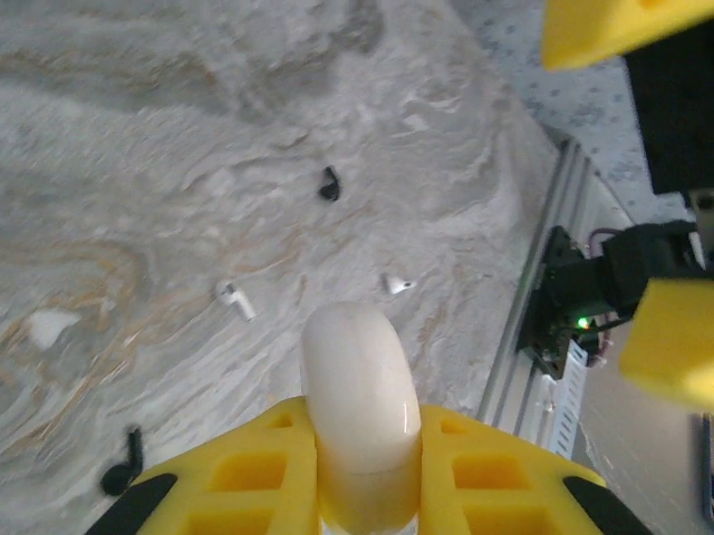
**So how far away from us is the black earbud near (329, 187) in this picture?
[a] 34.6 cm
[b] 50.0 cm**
a

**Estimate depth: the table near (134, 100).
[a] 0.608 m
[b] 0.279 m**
b

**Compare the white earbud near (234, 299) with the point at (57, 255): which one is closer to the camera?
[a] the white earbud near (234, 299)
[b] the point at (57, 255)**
b

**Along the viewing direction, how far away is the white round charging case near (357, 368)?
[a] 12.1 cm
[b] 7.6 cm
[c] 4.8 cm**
b

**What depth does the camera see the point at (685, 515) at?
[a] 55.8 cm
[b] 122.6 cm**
a

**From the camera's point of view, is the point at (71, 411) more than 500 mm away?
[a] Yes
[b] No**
b

